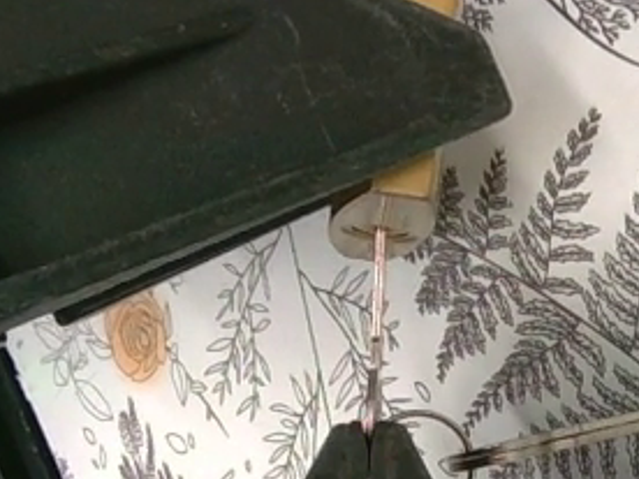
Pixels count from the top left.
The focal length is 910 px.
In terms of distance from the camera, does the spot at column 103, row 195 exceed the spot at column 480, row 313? no
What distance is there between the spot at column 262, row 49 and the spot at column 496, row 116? About 3.2 centimetres apart.
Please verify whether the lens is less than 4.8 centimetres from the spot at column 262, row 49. no
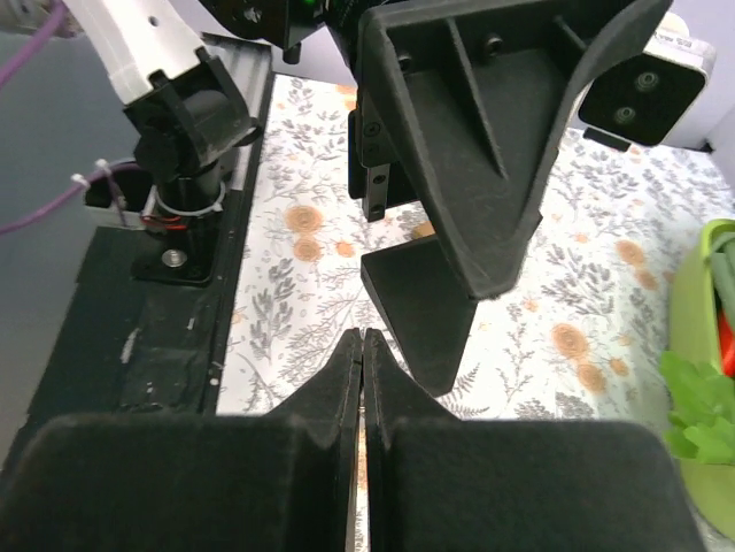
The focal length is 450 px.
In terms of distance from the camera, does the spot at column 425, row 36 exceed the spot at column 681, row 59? no
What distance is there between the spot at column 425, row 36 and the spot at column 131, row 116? About 30.5 centimetres apart.
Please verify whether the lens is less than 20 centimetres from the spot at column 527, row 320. no
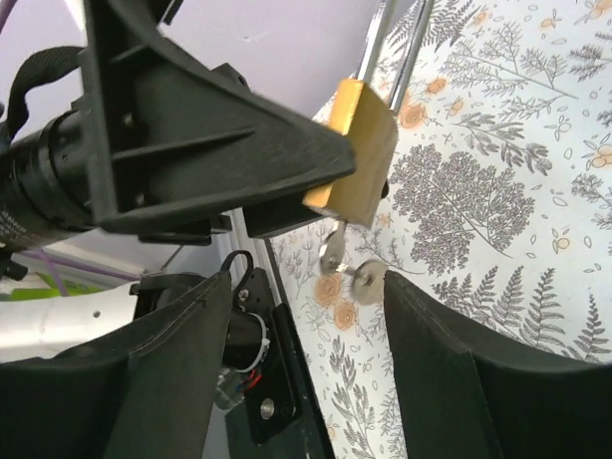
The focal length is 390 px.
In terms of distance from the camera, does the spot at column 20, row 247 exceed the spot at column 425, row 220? no
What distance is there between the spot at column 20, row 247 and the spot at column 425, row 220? About 29.8 centimetres apart.
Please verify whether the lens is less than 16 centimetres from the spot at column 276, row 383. no
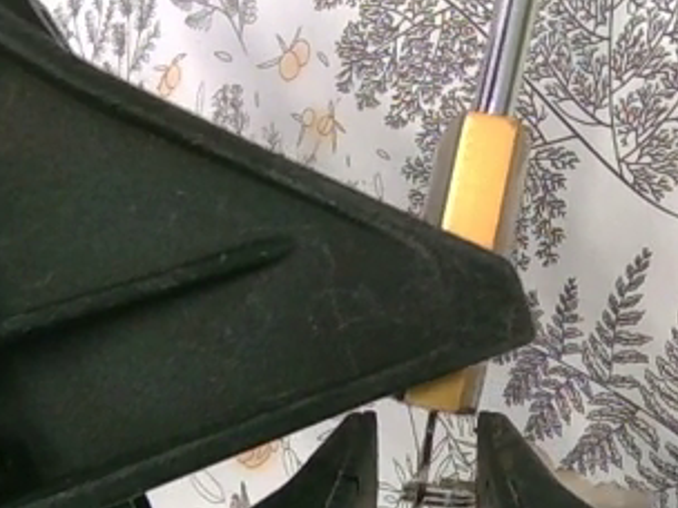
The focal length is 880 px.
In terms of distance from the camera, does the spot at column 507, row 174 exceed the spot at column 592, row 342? no
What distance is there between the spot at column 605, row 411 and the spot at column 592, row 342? About 1.8 centimetres apart.
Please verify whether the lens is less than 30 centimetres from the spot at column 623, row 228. yes
